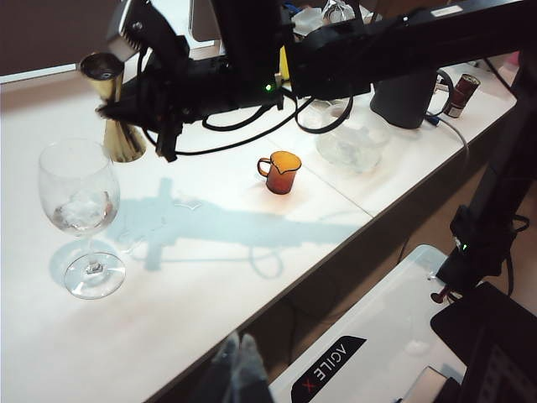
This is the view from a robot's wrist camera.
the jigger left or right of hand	left
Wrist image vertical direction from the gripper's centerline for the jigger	up
